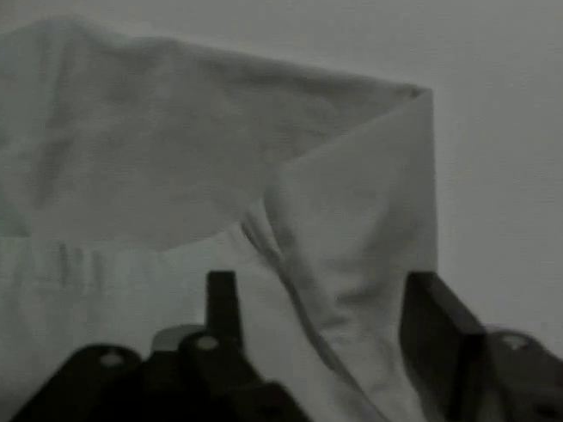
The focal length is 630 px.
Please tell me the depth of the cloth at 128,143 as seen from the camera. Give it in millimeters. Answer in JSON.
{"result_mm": 185}
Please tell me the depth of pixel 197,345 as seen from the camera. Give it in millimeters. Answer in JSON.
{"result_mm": 121}
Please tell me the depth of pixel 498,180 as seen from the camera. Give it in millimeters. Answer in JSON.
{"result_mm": 170}
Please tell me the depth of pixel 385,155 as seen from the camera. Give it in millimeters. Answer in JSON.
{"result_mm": 169}
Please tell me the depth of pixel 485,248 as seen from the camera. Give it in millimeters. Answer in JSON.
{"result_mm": 173}
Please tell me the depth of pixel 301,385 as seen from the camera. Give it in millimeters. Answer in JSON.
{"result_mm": 151}
